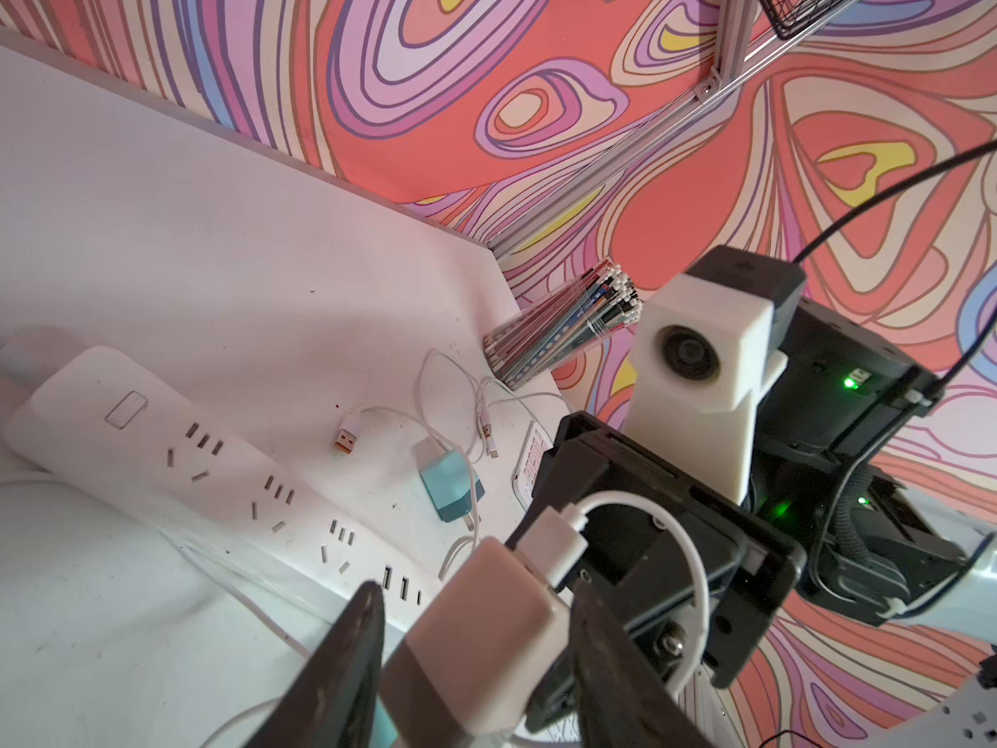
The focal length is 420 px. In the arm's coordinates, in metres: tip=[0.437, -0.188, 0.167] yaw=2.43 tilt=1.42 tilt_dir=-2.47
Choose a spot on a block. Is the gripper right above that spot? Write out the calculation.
Block: pixel (486, 641)
Spot straight below the gripper: (409, 626)
Offset right in the image ≈ 0.010 m
Offset up in the image ≈ -0.003 m
Image right, in the arm's axes = (cos(yaw), sin(yaw)) = (cos(2.43), sin(2.43)) = (-0.757, 0.653)
Image up, in the arm's axes = (-sin(yaw), cos(yaw)) = (-0.653, -0.757)
Move = offset right × image right + offset up × image up = 0.010 × (-0.757, 0.653) + (-0.003) × (-0.653, -0.757) = (-0.006, 0.009) m
New position = tip + move = (0.437, -0.188) + (-0.006, 0.009) = (0.431, -0.179) m
Distance to move = √((-0.006)² + 0.009²) = 0.011 m
Lined up (within 0.02 m)? 0.011 < 0.02, so yes
